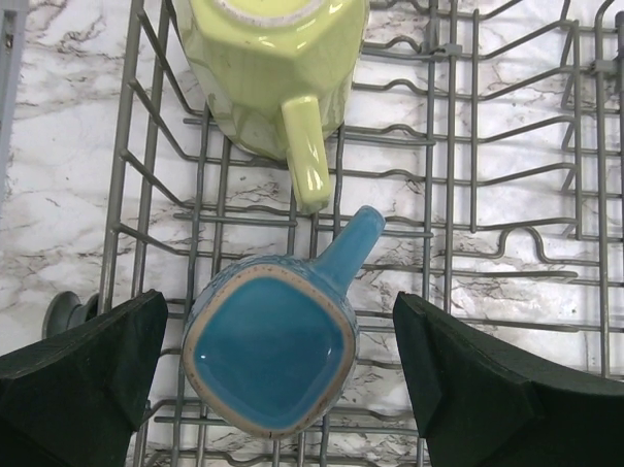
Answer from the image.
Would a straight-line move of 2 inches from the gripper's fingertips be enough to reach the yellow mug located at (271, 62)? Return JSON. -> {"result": false}
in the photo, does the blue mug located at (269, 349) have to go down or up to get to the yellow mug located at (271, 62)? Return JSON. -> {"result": "up"}
